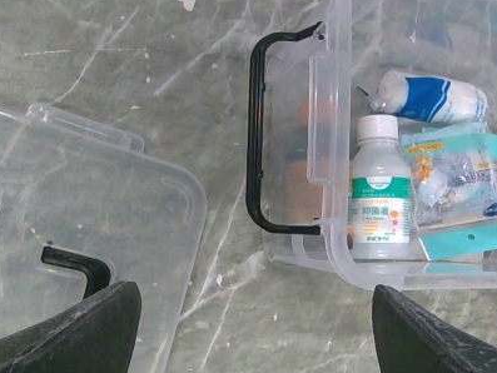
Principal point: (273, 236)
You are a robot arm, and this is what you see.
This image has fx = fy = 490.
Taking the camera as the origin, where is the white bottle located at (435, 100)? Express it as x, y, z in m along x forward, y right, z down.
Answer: (0.354, 0.117, -0.098)
